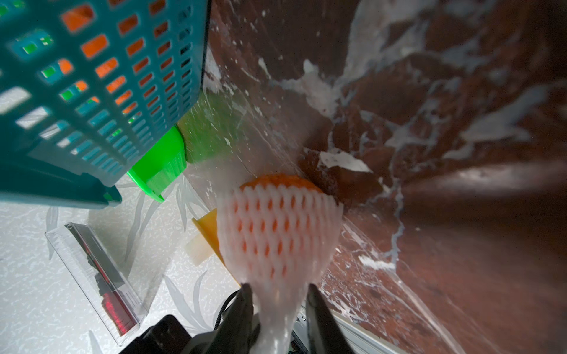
### the depth at the teal basket @ column 101, row 63?
0.072 m.

### With depth held fixed, what translation aligns the gripper with the teal basket @ column 101, row 63?
0.064 m to the left, 0.090 m up.

### sideways move needed to align with the green basket @ column 160, row 166?
0.194 m to the left.

